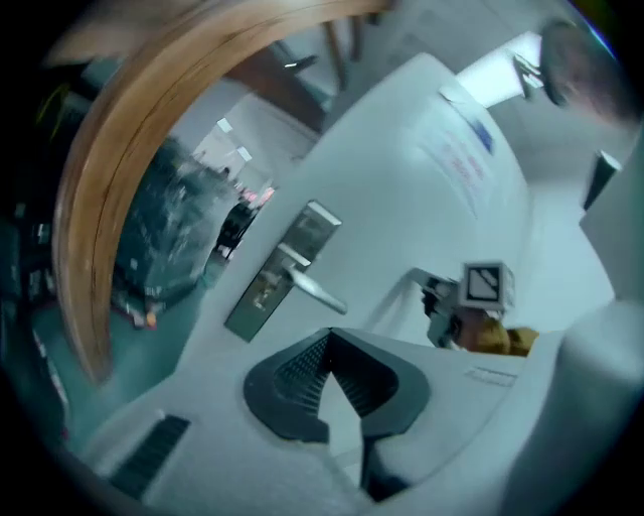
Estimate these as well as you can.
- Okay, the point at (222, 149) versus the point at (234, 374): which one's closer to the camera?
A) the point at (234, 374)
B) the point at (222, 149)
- A
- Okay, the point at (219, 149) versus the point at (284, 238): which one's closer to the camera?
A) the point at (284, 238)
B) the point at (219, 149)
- A
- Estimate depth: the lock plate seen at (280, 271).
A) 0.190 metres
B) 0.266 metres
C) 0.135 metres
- B
